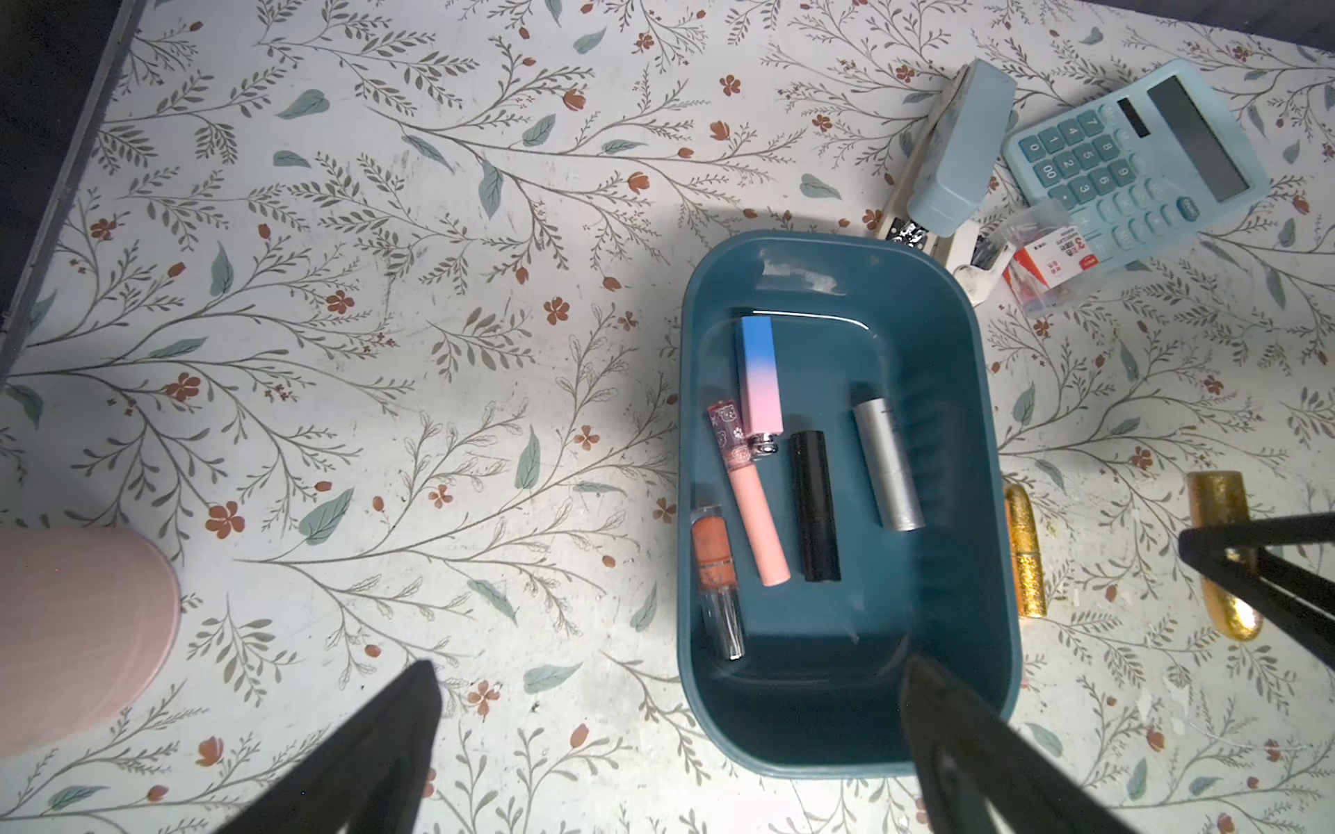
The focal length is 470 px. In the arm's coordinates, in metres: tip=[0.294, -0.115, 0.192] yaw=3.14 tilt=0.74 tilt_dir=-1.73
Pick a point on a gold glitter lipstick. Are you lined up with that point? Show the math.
Gold glitter lipstick: pixel (1219, 501)
Where the gripper would land if lowered straight down: (624, 596)
Offset right in the picture ≈ 0.262 m
Offset up in the picture ≈ 0.041 m
Picture right, in the arm's axes = (cos(yaw), sin(yaw)) = (cos(3.14), sin(3.14)) = (-1.000, 0.002)
Picture up, in the arm's axes = (-sin(yaw), cos(yaw)) = (-0.002, -1.000)
Move = offset right × picture right + offset up × picture up = 0.262 × (-1.000, 0.002) + 0.041 × (-0.002, -1.000) = (-0.262, -0.040) m
New position = tip + move = (0.294, -0.115) + (-0.262, -0.040) = (0.032, -0.155) m
Distance to move = √((-0.262)² + (-0.040)²) = 0.265 m
Lined up (within 0.02 m)? 0.265 ≥ 0.02, so no
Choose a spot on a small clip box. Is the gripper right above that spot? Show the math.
Small clip box: pixel (1048, 256)
Where the gripper would land if lowered straight down: (624, 596)
Offset right in the picture ≈ 0.285 m
Offset up in the picture ≈ 0.204 m
Picture right, in the arm's axes = (cos(yaw), sin(yaw)) = (cos(3.14), sin(3.14)) = (-1.000, 0.002)
Picture up, in the arm's axes = (-sin(yaw), cos(yaw)) = (-0.002, -1.000)
Move = offset right × picture right + offset up × picture up = 0.285 × (-1.000, 0.002) + 0.204 × (-0.002, -1.000) = (-0.285, -0.203) m
New position = tip + move = (0.294, -0.115) + (-0.285, -0.203) = (0.009, -0.318) m
Distance to move = √((-0.285)² + (-0.203)²) = 0.350 m
Lined up (within 0.02 m)? 0.350 ≥ 0.02, so no
